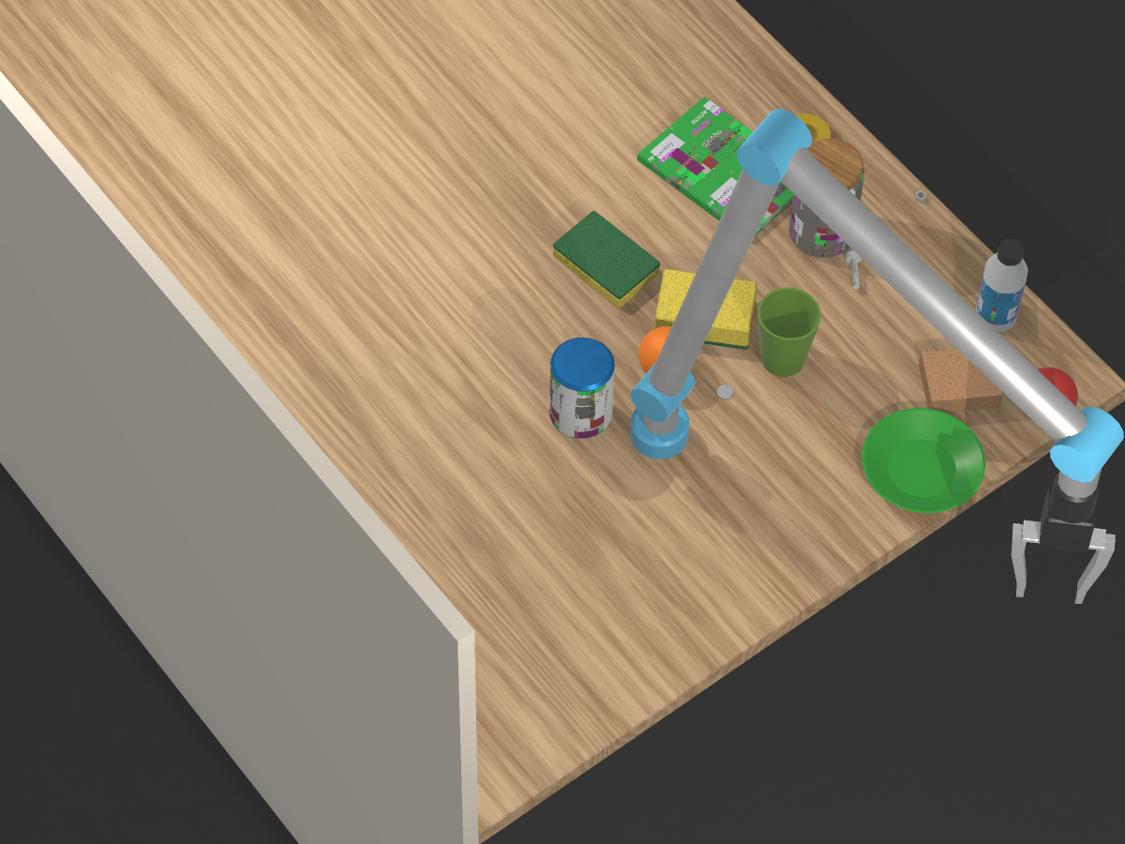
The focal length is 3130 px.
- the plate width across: 0.5 feet.
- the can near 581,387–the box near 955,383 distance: 1.5 feet.
